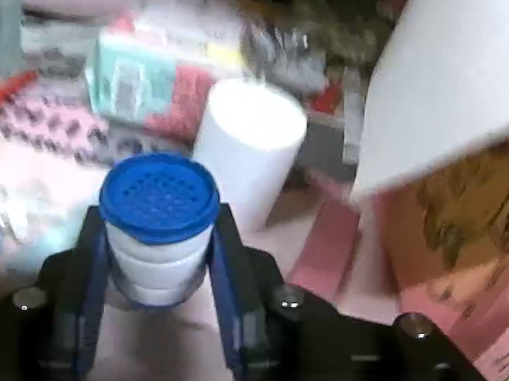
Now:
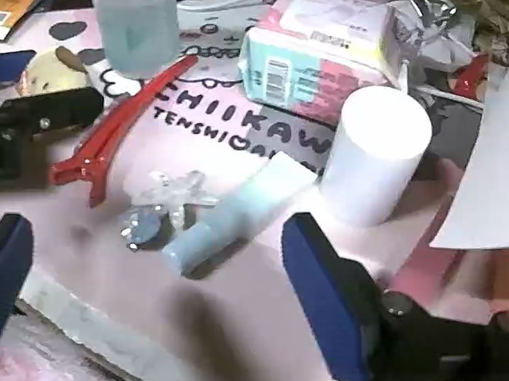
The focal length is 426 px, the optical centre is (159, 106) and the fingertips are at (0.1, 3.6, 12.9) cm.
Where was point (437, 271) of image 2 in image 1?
[334, 269]
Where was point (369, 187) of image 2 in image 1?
[244, 184]
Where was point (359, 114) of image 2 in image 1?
[228, 103]
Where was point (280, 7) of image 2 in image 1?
[131, 15]
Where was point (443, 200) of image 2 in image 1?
[319, 207]
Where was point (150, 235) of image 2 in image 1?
out of view
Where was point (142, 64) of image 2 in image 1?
out of view
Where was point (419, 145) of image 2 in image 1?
[296, 133]
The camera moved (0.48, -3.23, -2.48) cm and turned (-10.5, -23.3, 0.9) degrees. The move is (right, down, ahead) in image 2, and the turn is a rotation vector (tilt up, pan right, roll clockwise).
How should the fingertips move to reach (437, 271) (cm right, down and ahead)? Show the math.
Match in image 1: (334, 269)
Lens distortion: too large to triangulate
Depth by eye: about 13.6 cm
Right of the camera: about 11.3 cm
Down from the camera: about 6.7 cm
From the fingertips = (right, down, depth) - fingertips = (11.3, 6.7, 13.6) - (0.1, 3.6, 12.9) = (11.2, 3.1, 0.7) cm
Is that point where the fingertips would close? no
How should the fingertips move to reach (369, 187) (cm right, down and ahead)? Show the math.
Match in image 1: (244, 184)
Lens distortion: too large to triangulate
Depth by eye: about 15.6 cm
Right of the camera: about 8.6 cm
Down from the camera: about 3.3 cm
From the fingertips = (right, down, depth) - fingertips = (8.6, 3.3, 15.6) - (0.1, 3.6, 12.9) = (8.5, -0.3, 2.7) cm
Is that point where the fingertips would close? no
